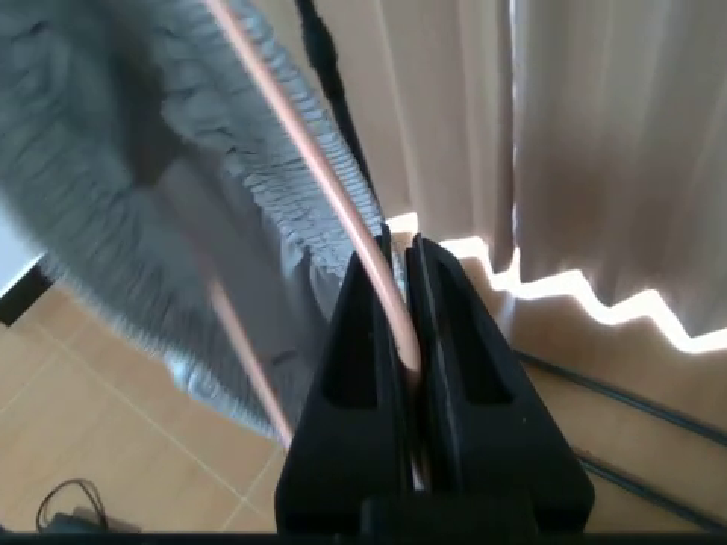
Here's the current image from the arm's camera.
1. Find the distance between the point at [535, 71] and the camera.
Approx. 726 mm
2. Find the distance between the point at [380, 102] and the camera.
Approx. 951 mm
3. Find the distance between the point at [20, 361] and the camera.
Approx. 1495 mm
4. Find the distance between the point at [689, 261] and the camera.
Approx. 915 mm
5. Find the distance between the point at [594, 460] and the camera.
Approx. 947 mm
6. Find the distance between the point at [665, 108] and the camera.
Approx. 681 mm
